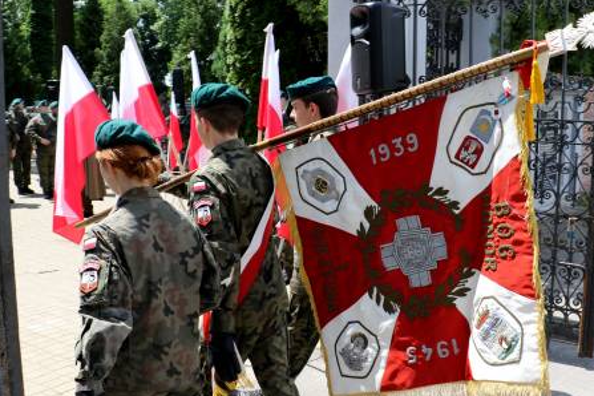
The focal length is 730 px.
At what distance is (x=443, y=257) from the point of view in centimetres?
365

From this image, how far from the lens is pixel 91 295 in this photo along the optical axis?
261 cm

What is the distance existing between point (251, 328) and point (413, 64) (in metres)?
4.47

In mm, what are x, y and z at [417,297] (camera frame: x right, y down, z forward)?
(618, 506, 3696)

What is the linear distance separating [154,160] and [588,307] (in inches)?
167

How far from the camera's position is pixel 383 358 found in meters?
3.77

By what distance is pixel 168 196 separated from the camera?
13.5ft

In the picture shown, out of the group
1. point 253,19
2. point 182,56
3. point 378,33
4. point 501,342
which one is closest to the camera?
point 501,342

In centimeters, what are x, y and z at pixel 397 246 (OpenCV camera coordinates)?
(52, 25, 375)

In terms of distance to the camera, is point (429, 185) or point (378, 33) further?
point (378, 33)

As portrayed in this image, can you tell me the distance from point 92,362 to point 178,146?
5.26 meters

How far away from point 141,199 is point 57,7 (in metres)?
18.4

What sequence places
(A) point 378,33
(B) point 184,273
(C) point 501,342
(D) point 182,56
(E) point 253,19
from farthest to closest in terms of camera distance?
(D) point 182,56 → (E) point 253,19 → (A) point 378,33 → (C) point 501,342 → (B) point 184,273

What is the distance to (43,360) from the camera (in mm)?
5893

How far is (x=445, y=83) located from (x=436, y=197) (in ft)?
2.05

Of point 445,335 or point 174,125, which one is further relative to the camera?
point 174,125

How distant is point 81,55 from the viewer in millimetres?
38464

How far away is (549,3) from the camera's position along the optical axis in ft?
20.5

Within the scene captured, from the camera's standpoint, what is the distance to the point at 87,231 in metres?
2.74

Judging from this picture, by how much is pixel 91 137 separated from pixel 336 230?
159cm

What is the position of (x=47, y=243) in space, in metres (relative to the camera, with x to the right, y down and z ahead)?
(-3.60, 0.66, 10.67)

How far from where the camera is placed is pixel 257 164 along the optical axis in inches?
142
